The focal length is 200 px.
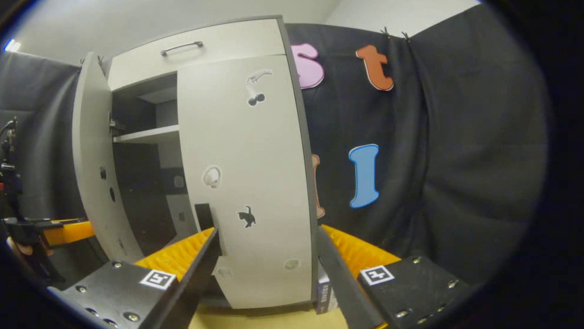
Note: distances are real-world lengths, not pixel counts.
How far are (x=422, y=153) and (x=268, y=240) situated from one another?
2.873 feet

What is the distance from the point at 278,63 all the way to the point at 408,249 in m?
1.303

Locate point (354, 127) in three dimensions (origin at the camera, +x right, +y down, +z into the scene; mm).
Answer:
(264, -169, 759)

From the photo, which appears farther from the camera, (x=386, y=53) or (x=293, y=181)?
(x=386, y=53)

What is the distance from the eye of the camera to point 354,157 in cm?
78.7

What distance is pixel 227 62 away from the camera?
355 millimetres

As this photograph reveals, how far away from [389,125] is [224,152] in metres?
0.746

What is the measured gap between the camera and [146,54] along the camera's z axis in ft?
1.035

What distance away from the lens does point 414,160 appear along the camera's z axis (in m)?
0.827

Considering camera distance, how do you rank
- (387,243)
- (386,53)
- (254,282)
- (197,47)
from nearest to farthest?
(197,47) → (254,282) → (386,53) → (387,243)

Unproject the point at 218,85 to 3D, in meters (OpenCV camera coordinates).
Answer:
(-0.153, -0.189, 0.355)

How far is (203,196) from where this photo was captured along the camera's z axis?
37.2 centimetres

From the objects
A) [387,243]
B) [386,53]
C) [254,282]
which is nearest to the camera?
[254,282]

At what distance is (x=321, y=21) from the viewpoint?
170.8 centimetres

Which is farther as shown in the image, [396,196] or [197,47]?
[396,196]

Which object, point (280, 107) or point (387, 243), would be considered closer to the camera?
point (280, 107)

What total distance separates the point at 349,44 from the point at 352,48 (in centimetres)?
2.9

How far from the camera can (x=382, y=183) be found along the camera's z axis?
0.848 metres

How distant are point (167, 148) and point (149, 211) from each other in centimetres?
27.5

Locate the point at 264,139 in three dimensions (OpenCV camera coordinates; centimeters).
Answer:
(-5.4, -5.7, 38.1)

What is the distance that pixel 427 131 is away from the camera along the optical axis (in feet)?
2.651

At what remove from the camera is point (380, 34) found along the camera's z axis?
2.423ft

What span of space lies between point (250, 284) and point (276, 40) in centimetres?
71.1
